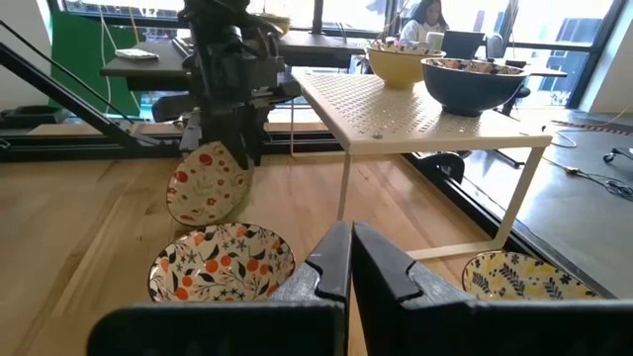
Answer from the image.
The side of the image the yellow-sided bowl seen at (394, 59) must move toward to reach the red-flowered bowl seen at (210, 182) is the left.
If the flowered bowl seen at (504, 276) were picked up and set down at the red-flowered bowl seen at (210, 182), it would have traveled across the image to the left.
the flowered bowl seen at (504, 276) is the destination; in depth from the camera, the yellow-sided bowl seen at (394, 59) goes closer
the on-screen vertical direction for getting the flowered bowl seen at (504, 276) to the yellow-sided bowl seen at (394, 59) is up
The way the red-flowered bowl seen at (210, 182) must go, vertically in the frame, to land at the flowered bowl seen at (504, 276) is down.
